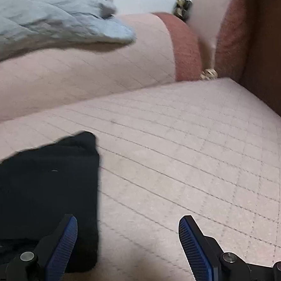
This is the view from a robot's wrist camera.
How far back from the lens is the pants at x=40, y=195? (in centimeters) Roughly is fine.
20 cm.
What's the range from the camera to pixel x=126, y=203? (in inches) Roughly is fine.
9 in.
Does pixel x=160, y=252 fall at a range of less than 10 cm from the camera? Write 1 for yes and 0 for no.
0
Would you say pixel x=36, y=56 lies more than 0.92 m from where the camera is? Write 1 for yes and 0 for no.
0
